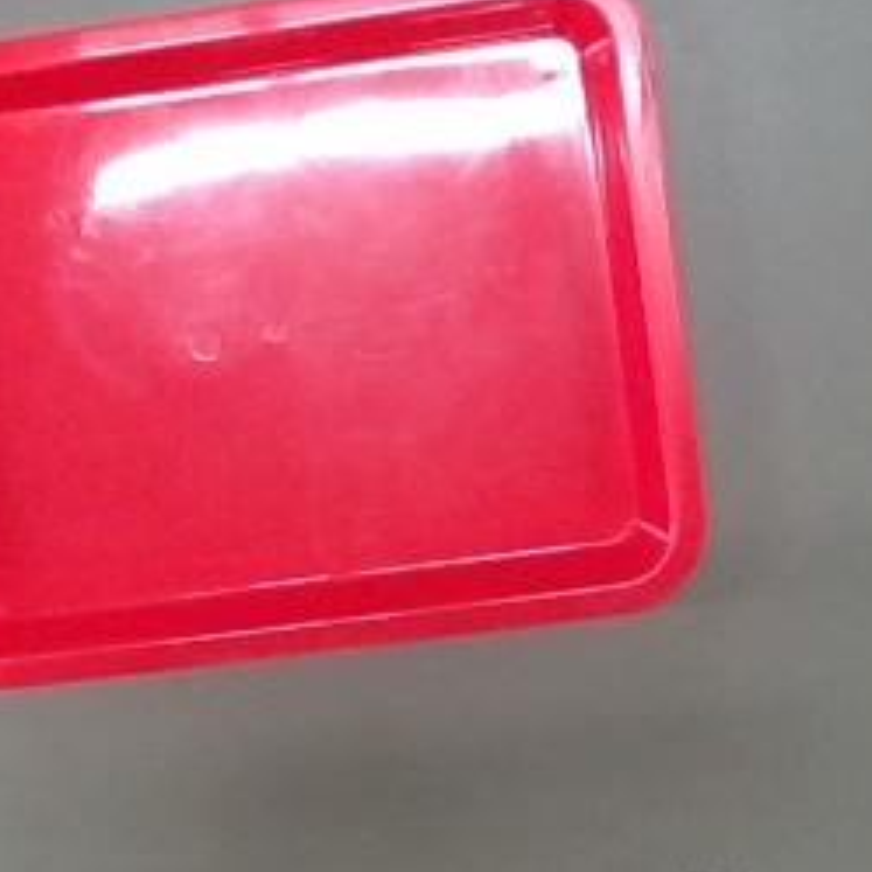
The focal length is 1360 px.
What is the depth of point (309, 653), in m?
0.553
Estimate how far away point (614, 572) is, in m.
0.554
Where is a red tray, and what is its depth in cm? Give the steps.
Location: (278, 341)
Opposite edges: (227, 7), (322, 644)
Apparent size = √((322 − 227)² + (644 − 7)²) = 644 px
Physical size ≈ 26.0 cm
Depth = focal length × physical size ÷ apparent size = 1360 × 26.0 ÷ 644 = 54.9 cm
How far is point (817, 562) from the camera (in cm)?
57.2
